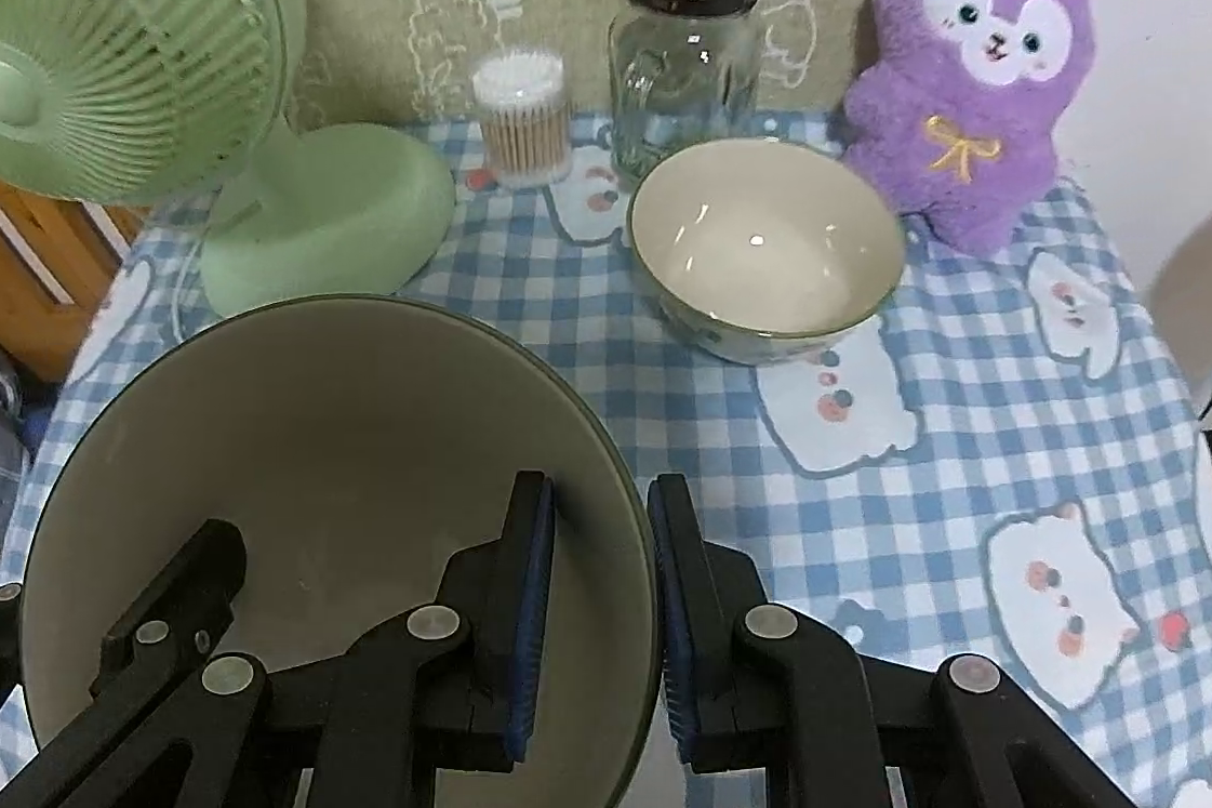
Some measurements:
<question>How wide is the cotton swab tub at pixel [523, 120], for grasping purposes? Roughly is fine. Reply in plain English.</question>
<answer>From the image, the width of the cotton swab tub at pixel [523, 120] is estimated at 5 centimetres.</answer>
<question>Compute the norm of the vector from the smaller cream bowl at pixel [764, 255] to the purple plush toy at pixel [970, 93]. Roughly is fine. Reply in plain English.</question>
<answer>In the real scene, the smaller cream bowl at pixel [764, 255] and the purple plush toy at pixel [970, 93] are separated by 15 centimetres, point to point.</answer>
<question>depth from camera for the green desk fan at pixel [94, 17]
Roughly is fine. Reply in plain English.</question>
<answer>Along the camera's viewing axis, the green desk fan at pixel [94, 17] is 15 centimetres out.</answer>
